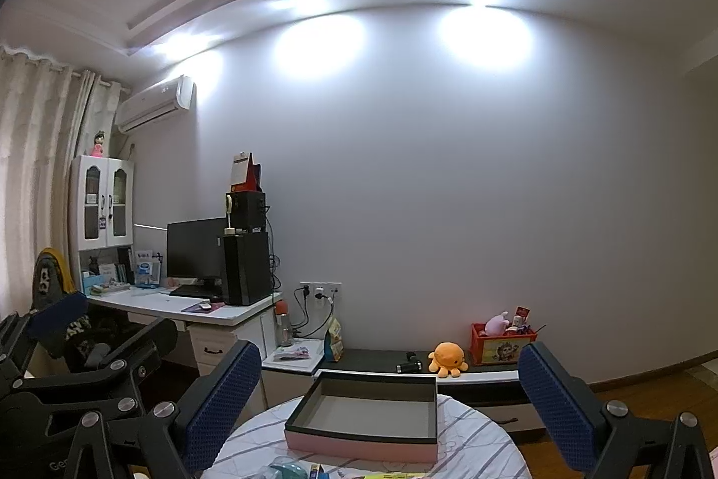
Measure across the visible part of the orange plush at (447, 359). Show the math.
True size ≈ 15.4 cm
Opposite edges: (431, 360), (464, 359)
Apparent size = √((464 - 431)² + (360 - 359)²) = 33 px
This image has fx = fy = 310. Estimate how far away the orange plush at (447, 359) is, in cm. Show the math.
Distance = focal length × true size / apparent size = 310 × 15.4 / 33 = 144.7 cm
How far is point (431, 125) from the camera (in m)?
1.545
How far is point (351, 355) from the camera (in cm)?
161.2
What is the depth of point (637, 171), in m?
1.415
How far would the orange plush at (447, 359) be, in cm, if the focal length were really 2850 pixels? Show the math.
Distance = focal length × true size / apparent size = 2850 × 15.4 / 33 = 1330.0 cm
